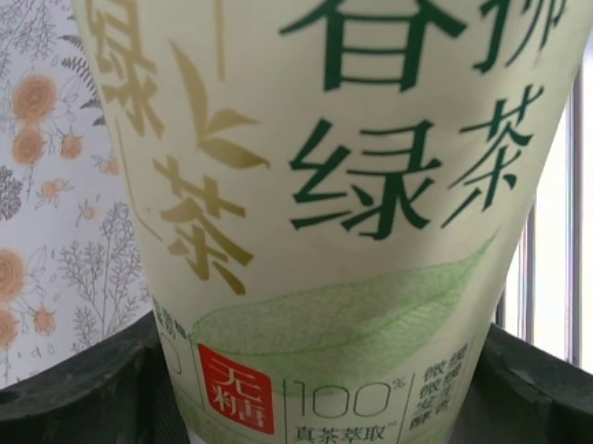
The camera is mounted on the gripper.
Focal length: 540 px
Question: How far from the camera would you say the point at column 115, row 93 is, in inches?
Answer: 2.3

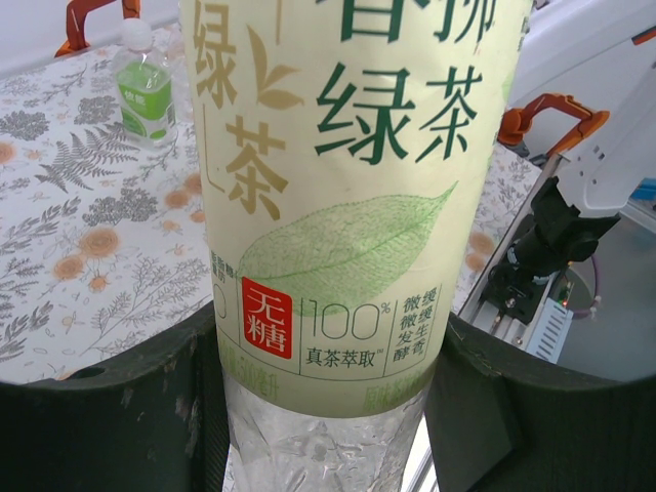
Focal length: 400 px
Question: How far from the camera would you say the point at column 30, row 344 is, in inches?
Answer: 15.1

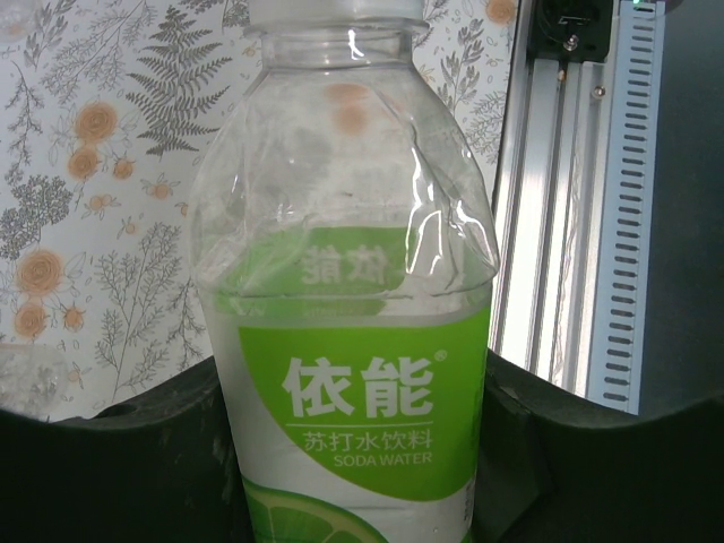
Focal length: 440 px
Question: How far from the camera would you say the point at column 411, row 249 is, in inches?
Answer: 2.8

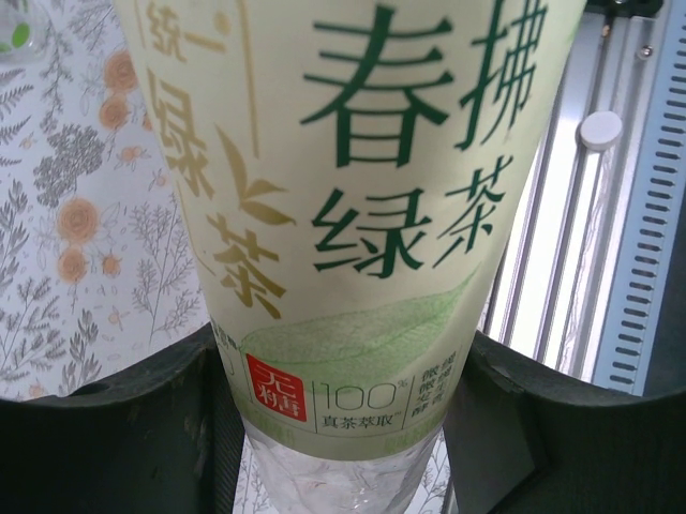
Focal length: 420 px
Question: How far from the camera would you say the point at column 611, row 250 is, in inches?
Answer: 13.6

